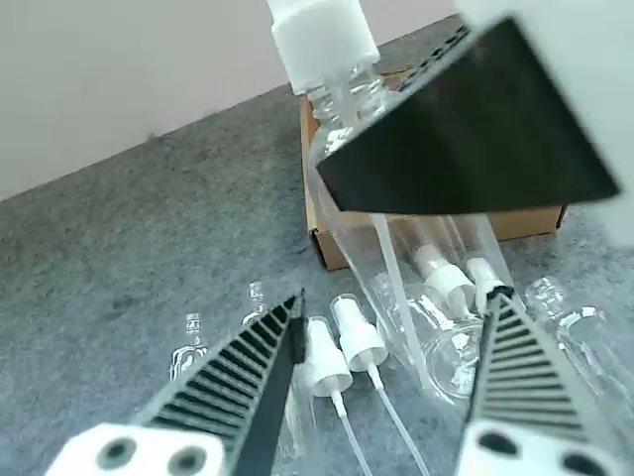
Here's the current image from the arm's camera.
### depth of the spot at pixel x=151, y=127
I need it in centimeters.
about 45.1 centimeters

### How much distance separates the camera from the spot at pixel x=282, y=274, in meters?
about 0.307 meters

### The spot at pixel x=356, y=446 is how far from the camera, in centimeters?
about 22.6 centimeters

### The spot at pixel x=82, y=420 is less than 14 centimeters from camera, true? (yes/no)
no

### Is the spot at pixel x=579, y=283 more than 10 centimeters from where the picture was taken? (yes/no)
yes

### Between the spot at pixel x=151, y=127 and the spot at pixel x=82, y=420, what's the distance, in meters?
about 0.286 meters

